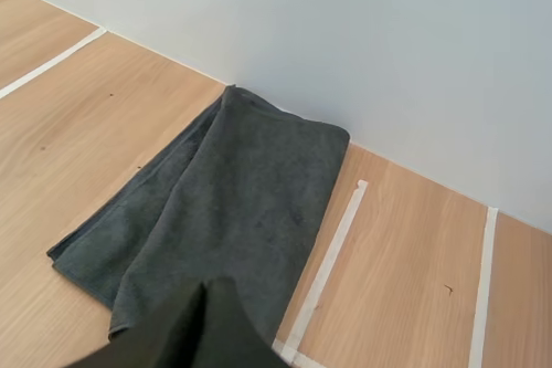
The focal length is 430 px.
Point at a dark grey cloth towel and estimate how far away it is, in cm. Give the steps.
Location: (230, 202)
Opposite edges: (121, 190), (304, 264)
Size in pixels = √((304 - 121)² + (264 - 190)²) = 197 px
Real size ≈ 20.9 cm
Depth = focal length · real size / size in pixels = 430 · 20.9 / 197 = 45.6 cm
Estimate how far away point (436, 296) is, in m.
0.447
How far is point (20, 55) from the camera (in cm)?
57.9
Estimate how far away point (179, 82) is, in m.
0.602
